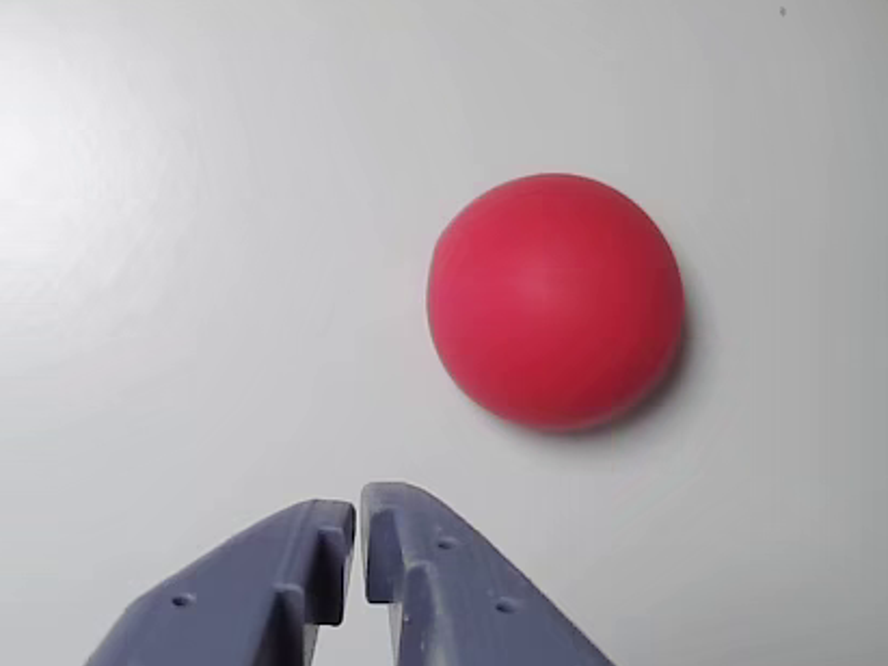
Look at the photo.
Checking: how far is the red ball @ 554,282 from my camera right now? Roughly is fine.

0.25 m

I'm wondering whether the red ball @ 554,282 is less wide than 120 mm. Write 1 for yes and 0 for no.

1

